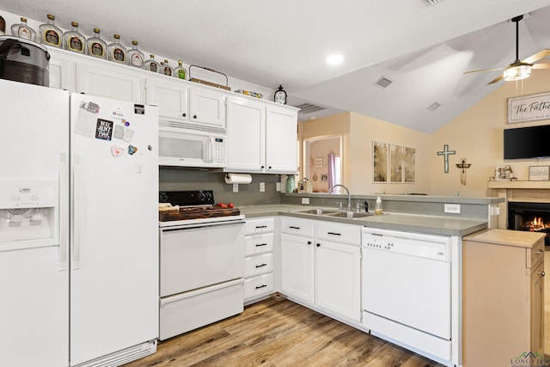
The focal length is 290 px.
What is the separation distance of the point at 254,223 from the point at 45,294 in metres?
1.64

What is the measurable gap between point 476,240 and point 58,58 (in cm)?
309

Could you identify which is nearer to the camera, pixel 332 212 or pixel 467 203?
pixel 467 203

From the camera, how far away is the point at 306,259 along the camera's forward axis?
271 cm

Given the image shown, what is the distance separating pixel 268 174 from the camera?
3787 mm

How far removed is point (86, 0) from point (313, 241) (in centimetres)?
253

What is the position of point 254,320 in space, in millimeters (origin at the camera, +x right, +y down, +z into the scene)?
(-179, 1209, 2562)

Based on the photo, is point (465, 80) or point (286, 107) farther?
point (465, 80)

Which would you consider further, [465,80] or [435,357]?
[465,80]

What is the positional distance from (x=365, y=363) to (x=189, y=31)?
2.84 m

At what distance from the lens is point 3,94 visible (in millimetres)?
1548

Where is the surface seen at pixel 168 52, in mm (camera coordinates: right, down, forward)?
(-1020, -1255, 2783)

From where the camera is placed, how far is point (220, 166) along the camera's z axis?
9.62 ft

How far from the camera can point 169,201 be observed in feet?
9.18

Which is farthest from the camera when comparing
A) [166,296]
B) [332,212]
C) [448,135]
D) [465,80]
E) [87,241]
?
[448,135]

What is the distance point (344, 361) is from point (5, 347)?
1.99 metres

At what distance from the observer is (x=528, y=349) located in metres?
1.63

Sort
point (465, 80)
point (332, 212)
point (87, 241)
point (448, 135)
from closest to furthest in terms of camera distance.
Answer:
point (87, 241) < point (332, 212) < point (465, 80) < point (448, 135)

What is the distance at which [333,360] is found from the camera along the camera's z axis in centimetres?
198

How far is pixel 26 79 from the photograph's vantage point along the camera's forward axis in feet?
5.52

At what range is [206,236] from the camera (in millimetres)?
2400

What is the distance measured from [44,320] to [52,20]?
6.89 feet

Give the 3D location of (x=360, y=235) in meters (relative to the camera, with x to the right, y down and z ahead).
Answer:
(0.68, 0.41, 2.29)
